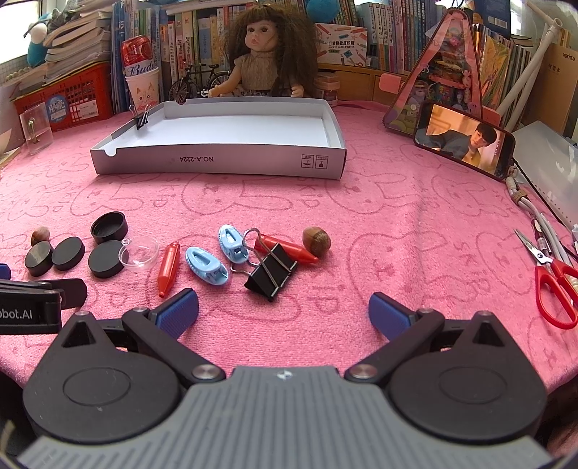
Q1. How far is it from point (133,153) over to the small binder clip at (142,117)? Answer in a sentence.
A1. The 3D distance between point (133,153) and the small binder clip at (142,117) comes to 15.5 centimetres.

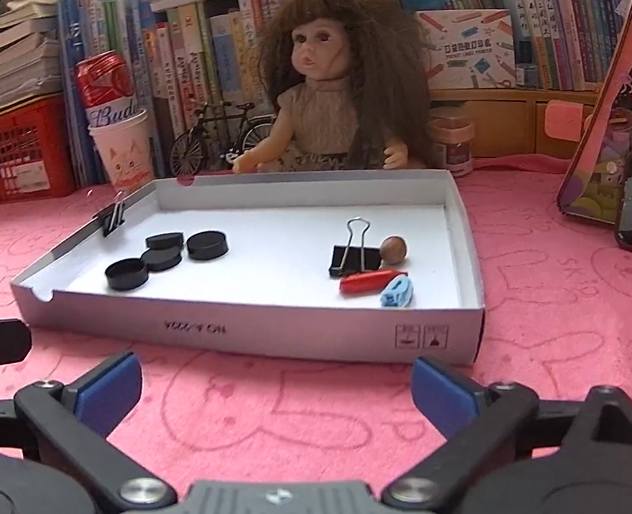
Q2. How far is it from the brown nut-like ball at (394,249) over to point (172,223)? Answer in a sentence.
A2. The 3D distance between the brown nut-like ball at (394,249) and point (172,223) comes to 23.1 centimetres.

